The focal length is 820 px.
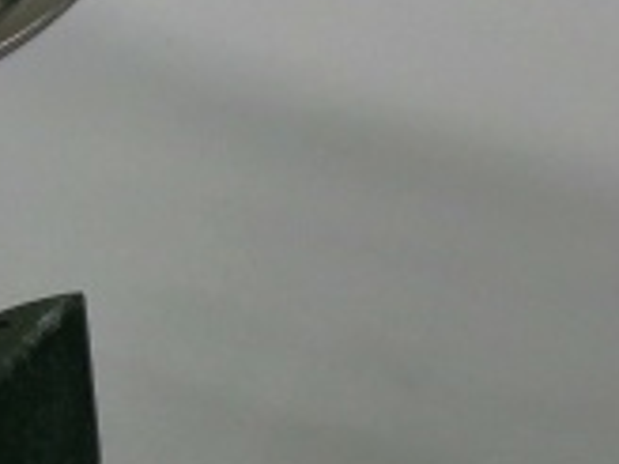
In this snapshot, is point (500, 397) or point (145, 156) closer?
point (500, 397)

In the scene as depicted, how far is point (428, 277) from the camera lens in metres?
0.145

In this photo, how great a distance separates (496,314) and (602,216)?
1.22 inches

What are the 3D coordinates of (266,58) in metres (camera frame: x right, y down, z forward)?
(-0.009, -0.037, 0.178)

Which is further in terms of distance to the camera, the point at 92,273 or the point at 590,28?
the point at 590,28

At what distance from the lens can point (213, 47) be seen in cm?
18.0

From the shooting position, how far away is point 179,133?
166 millimetres

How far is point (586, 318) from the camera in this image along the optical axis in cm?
13.9

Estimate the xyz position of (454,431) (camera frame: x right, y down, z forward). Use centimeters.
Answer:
(2.3, 3.2, 12.8)

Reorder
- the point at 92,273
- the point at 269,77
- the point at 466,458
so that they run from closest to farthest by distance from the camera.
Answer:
the point at 466,458
the point at 92,273
the point at 269,77

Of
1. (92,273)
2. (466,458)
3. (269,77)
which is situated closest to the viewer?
(466,458)

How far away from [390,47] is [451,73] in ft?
0.049

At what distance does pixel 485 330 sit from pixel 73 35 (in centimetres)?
10.9

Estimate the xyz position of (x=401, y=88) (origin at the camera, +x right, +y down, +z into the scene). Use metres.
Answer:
(0.020, -0.030, 0.172)

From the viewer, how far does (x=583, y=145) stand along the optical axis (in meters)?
0.163

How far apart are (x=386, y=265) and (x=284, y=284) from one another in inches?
0.73

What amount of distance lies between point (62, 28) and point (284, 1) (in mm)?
49

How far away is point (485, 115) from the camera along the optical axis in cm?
16.8

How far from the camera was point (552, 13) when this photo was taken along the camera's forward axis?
18.6cm

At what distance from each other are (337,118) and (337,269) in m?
0.037

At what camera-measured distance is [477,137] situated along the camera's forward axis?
0.164 metres

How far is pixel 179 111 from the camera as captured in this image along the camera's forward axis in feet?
0.557

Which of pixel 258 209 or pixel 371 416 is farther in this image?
pixel 258 209
